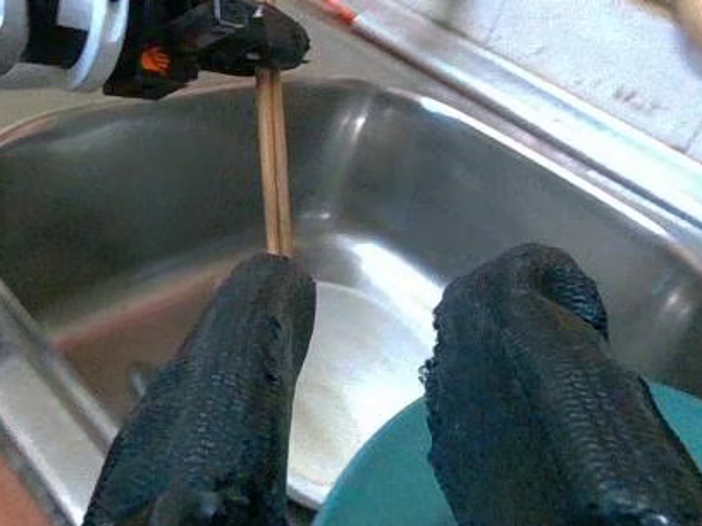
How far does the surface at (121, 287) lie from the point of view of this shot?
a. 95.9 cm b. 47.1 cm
b.
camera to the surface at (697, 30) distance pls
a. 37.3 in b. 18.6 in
b.
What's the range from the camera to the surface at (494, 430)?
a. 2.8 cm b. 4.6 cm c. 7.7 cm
c.
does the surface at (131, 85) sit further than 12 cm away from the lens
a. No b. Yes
b.
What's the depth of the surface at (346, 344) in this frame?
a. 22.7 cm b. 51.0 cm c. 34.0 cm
b.
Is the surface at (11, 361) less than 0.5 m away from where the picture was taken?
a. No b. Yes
b.
